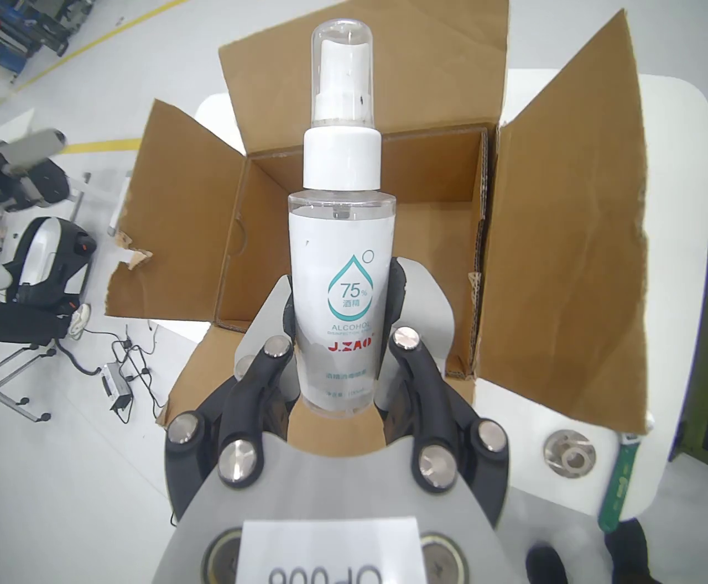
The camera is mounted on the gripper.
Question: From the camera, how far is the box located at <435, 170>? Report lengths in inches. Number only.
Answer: 12.5

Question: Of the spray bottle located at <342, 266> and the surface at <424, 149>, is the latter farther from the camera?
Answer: Yes.

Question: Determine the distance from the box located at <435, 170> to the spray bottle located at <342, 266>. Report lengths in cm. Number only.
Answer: 28.8

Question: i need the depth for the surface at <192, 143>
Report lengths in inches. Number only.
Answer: 11.5

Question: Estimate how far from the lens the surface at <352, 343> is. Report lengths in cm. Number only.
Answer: 9.7

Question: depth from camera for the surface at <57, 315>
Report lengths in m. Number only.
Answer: 1.630

